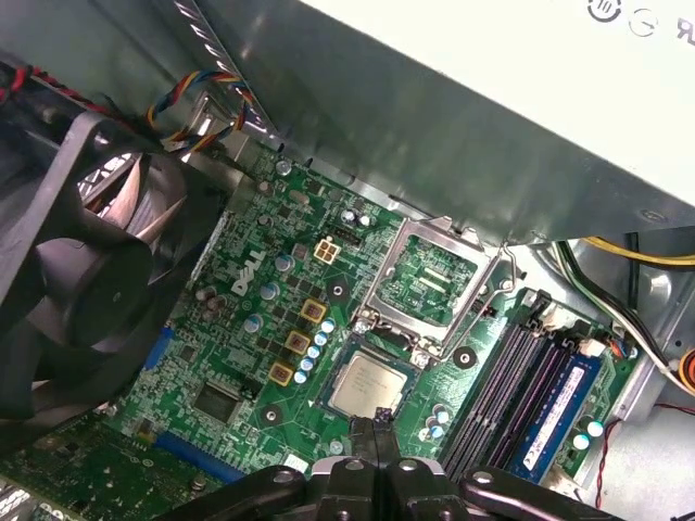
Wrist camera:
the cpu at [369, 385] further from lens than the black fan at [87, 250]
yes
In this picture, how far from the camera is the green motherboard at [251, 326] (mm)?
220 millimetres, roughly.
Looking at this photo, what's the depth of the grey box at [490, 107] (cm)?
I'd estimate 8.8 centimetres.
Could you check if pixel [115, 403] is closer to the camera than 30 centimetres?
yes
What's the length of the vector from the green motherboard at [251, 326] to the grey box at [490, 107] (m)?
Roughly 0.166 metres in a straight line.
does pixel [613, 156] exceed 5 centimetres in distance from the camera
yes
